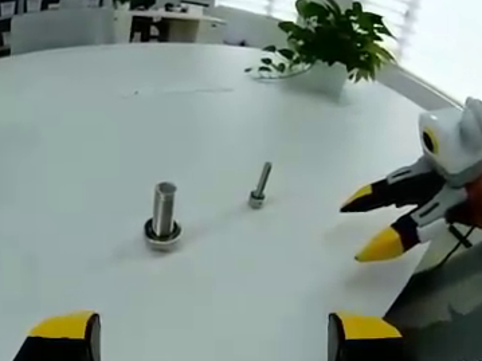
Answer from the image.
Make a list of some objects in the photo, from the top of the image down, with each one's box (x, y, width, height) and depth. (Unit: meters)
1. gray mesh chair: [11, 8, 103, 47]; 0.827 m
2. white desk: [114, 9, 112, 34]; 2.909 m
3. small metal bolt: [248, 161, 25, 48]; 0.343 m
4. large metal bolt: [144, 183, 37, 68]; 0.264 m

